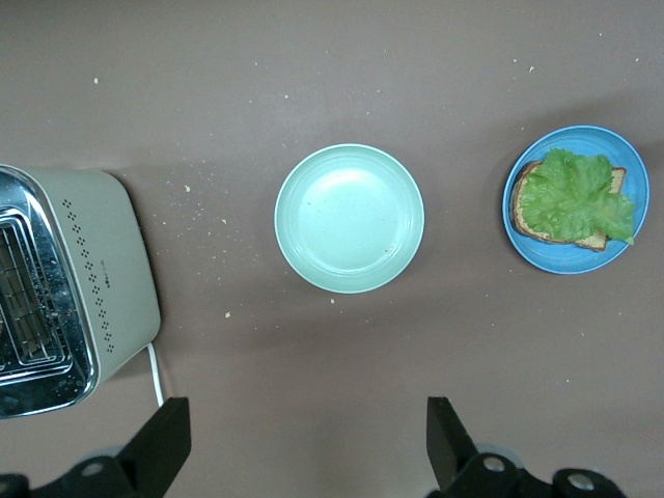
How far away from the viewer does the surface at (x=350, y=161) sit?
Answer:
20.9 in
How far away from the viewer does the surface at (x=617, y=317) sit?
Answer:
23.0 in
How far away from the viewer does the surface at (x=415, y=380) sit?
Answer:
23.5 in
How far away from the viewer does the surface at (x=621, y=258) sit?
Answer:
22.5 in
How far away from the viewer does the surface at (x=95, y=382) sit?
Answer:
15.9 in
